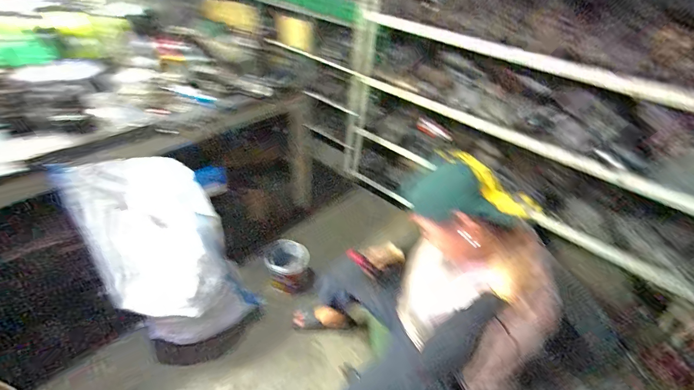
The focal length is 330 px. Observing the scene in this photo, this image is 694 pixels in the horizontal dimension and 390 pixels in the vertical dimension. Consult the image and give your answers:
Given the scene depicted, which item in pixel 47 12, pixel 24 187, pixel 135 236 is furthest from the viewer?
pixel 47 12

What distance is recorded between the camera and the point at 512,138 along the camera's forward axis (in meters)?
1.67

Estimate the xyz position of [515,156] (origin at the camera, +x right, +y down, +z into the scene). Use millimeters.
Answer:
(874, -197, 1705)

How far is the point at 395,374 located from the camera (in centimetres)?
125.7

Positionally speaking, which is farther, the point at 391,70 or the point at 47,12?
the point at 391,70

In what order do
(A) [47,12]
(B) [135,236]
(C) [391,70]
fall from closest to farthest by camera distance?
(B) [135,236] < (A) [47,12] < (C) [391,70]

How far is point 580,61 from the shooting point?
4.481 feet

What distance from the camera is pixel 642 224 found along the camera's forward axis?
4.576ft

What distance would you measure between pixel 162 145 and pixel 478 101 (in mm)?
1459

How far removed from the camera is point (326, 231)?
2199 millimetres

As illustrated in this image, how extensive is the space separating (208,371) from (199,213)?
682 millimetres

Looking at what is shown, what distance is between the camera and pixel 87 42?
158.6 cm

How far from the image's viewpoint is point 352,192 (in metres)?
2.21

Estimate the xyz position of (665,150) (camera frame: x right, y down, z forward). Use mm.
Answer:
(1252, -175, 1294)

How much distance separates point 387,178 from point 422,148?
36.0cm

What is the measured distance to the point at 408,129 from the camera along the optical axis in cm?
201.8

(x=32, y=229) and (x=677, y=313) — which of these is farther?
(x=677, y=313)

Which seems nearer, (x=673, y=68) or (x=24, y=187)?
(x=24, y=187)

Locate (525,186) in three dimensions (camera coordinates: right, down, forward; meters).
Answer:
(0.916, -0.046, 1.691)

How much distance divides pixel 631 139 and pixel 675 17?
1.462ft

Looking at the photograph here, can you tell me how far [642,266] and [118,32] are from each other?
8.294 ft

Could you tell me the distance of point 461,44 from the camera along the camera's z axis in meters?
1.59

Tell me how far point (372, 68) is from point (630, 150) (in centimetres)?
139.9
